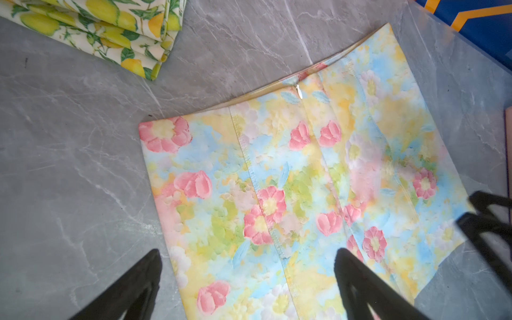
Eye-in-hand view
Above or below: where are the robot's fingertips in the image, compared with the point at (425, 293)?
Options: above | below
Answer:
above
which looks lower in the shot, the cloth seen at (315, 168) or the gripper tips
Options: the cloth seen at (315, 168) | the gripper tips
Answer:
the gripper tips
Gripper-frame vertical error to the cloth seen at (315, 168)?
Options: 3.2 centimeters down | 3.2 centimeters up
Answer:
3.2 centimeters down
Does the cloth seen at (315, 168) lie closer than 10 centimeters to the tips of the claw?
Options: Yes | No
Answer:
No
